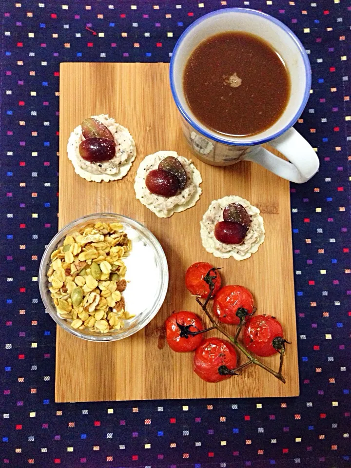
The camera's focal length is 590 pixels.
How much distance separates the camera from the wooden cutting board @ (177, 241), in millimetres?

The camera is 475 mm from the wooden cutting board @ (177, 241).

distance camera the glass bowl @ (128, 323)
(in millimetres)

About 457 mm.

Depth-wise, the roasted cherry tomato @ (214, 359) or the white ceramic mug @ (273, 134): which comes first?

The closer one is the white ceramic mug.

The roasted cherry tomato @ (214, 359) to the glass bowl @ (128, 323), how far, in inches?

Around 2.8 in.

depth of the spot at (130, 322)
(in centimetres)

The spot at (130, 322) sits about 45.7 cm away.

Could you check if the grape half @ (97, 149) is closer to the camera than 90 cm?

Yes.

